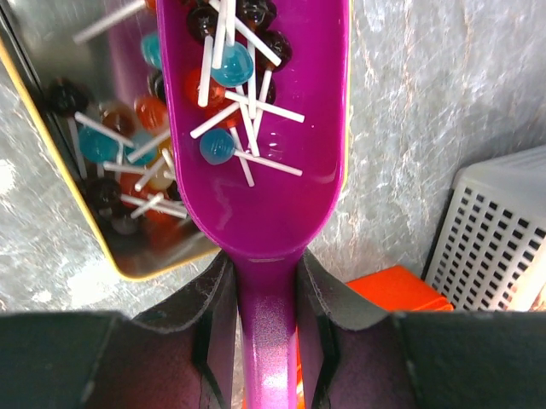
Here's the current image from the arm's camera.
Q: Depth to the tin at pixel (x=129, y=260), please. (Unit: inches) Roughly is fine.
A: It's 6 in away.
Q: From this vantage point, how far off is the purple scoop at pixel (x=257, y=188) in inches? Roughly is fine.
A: Close to 5 in.
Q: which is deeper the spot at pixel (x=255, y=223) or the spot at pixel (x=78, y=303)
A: The spot at pixel (x=78, y=303), it's more distant.
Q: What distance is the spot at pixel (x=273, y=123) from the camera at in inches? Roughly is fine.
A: Around 5 in.
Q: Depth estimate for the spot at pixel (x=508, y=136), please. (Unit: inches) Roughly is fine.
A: It's roughly 13 in from the lens.
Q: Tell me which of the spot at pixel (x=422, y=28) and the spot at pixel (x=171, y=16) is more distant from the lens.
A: The spot at pixel (x=422, y=28).
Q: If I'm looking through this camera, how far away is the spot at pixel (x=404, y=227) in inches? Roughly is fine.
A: Somewhere near 12 in.
